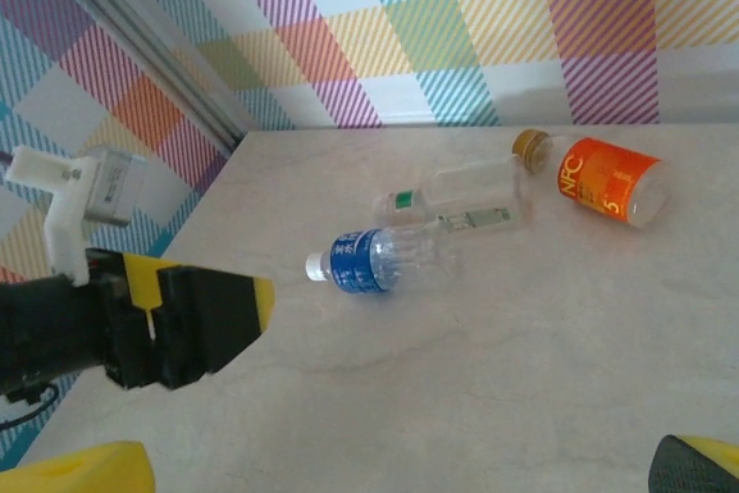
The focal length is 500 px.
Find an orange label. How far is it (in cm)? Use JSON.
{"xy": [600, 172], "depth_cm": 43.0}
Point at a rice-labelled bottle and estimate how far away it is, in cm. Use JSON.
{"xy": [406, 258], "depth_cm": 49.2}
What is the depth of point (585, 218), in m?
0.48
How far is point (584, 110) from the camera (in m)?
0.54
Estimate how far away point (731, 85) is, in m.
0.45
